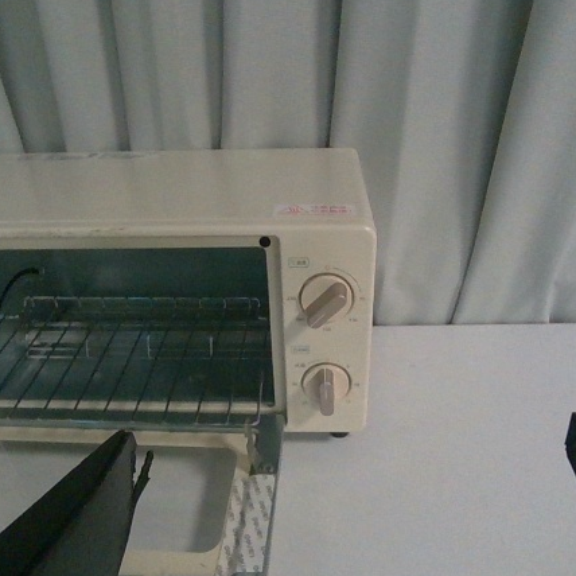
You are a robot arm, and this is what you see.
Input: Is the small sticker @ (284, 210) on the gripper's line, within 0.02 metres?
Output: no
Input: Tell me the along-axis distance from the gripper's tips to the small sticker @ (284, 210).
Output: 262 millimetres
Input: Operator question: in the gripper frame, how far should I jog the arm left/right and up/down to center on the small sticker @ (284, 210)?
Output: 11 millimetres to the left; 47 millimetres down
